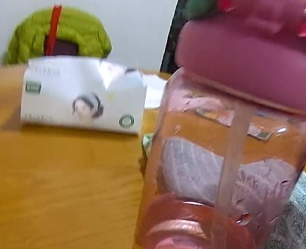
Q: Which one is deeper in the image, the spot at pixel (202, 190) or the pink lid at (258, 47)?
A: The spot at pixel (202, 190).
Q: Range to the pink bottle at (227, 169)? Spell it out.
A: Four inches.
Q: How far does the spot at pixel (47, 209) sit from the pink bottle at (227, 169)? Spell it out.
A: Six inches.
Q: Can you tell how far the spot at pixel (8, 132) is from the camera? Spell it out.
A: Thirteen inches.
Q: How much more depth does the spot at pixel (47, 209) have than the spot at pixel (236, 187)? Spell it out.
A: Four inches.
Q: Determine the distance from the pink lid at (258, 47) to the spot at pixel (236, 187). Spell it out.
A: Two inches.
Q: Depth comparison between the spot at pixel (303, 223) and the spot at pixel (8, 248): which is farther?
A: The spot at pixel (8, 248).
